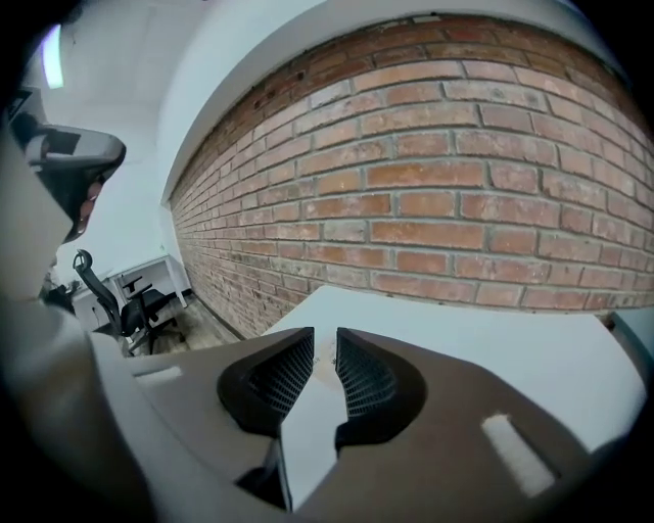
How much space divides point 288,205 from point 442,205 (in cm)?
37.0

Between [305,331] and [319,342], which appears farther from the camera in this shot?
[319,342]

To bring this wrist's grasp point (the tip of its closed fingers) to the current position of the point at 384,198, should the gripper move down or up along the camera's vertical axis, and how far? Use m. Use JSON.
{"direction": "up", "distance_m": 0.167}

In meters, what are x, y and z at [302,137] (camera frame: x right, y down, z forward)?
(-0.057, -0.300, 0.332)

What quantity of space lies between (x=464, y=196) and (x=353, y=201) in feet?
0.716

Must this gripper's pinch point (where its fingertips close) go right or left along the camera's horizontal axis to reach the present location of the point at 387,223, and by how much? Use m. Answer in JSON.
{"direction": "right", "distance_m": 0.134}

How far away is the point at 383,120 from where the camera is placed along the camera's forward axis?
233 mm

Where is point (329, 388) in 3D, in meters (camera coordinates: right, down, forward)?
(0.005, 0.167, 0.158)

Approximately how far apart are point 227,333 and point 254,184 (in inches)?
53.12

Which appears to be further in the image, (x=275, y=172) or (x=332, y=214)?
(x=275, y=172)

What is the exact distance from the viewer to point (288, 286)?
0.522 metres

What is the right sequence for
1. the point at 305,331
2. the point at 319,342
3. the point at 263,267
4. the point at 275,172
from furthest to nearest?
1. the point at 263,267
2. the point at 275,172
3. the point at 319,342
4. the point at 305,331

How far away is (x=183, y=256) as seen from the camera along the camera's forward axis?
159.5 centimetres

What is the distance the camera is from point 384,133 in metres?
0.243

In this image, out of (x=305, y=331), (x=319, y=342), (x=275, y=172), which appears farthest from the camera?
(x=275, y=172)

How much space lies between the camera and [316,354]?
20.9 centimetres

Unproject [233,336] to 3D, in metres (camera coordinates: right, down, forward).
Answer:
(-0.804, 0.709, 1.141)

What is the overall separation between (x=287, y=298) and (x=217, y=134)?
0.827m

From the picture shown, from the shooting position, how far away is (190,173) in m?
0.804

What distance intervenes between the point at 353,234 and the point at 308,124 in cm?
30.0

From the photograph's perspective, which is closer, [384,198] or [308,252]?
[384,198]

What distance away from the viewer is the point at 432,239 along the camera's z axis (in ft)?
0.849

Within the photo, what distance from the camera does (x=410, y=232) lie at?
27.9 cm

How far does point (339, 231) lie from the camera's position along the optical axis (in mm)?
359

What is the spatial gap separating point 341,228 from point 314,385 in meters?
0.305

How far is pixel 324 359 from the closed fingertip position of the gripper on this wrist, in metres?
0.134

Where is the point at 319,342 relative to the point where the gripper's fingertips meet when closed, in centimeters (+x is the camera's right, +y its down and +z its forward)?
(-0.3, 9.1, 12.7)
